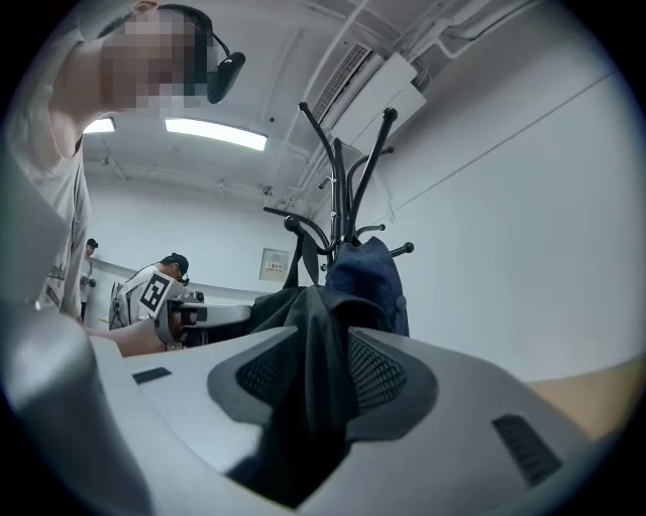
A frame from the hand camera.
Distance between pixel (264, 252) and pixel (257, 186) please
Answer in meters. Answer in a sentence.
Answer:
Between pixel (264, 252) and pixel (257, 186), the distance is 1.143 m.
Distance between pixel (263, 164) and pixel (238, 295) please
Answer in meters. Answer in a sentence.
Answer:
Between pixel (263, 164) and pixel (238, 295), the distance is 2.067 m.
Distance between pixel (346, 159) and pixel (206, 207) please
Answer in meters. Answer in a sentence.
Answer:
Between pixel (346, 159) and pixel (206, 207), the distance is 2.404 m.
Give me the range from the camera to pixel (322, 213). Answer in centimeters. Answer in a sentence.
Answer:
In this image, the depth of pixel (322, 213) is roughly 269.0 cm.
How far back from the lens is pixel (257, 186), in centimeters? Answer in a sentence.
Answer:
The distance between the lens and pixel (257, 186) is 236.0 cm.
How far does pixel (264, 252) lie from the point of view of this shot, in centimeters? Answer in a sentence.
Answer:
Pixel (264, 252) lies at roughly 252.2 cm from the camera.
